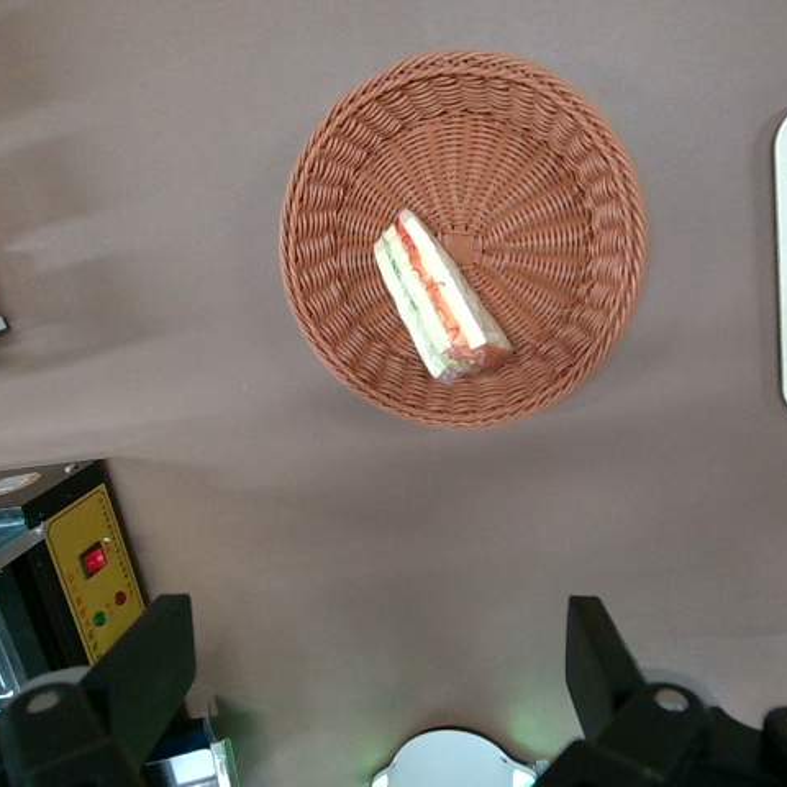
1. How should the TCP move, along its own three axes, to reach the round reddish-brown wicker basket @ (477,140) (centimetres)? Answer in JSON. Count right and down and forward as positive.
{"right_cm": 5.2, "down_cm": -20.4, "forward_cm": 39.5}
